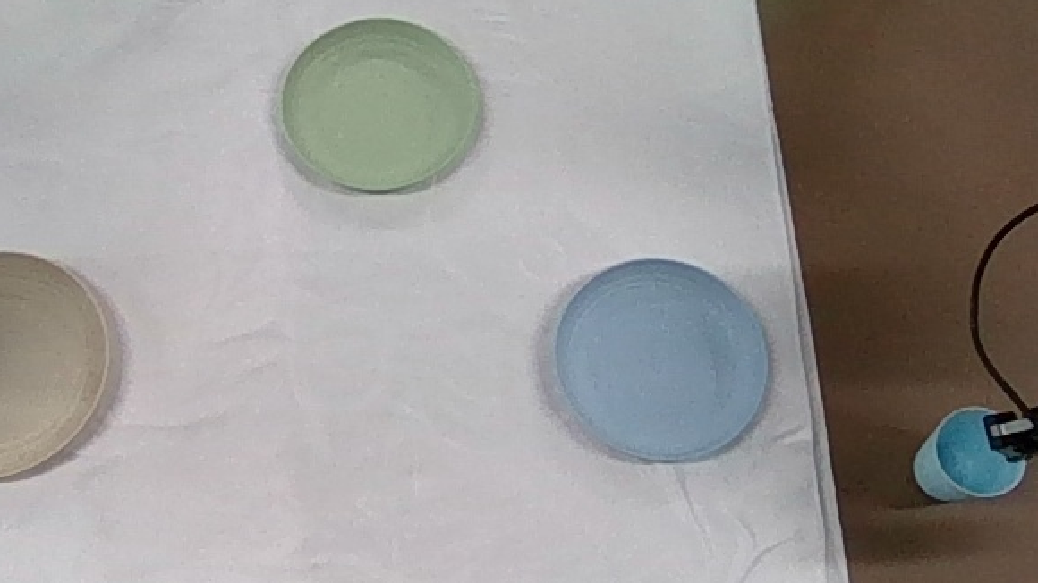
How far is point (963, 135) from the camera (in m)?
1.20
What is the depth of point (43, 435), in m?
1.09
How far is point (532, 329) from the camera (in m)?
1.13
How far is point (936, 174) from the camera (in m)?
1.19
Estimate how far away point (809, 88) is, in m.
1.22
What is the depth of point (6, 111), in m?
1.21
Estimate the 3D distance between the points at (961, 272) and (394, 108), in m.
0.58
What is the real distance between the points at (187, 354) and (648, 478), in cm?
44.5
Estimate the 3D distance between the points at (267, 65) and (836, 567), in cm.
73.5
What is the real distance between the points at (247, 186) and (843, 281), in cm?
59.1
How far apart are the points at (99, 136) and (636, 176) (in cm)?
54.6
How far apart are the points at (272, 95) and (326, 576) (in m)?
0.49
